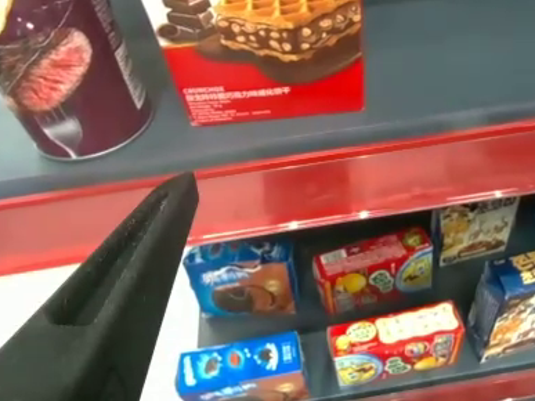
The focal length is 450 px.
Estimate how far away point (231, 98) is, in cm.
23.0
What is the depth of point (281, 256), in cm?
54.3
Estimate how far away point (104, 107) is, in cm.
22.2
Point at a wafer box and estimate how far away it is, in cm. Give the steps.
Location: (261, 33)
Endpoints: (162, 45), (361, 42)
Size in the image = sqrt((361 - 162)**2 + (45 - 42)**2) = 199 px
Real size ~ 9.2 cm
Depth = focal length * real size / size in the image = 450 * 9.2 / 199 = 20.8 cm
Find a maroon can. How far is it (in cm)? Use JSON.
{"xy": [51, 47], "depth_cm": 19.5}
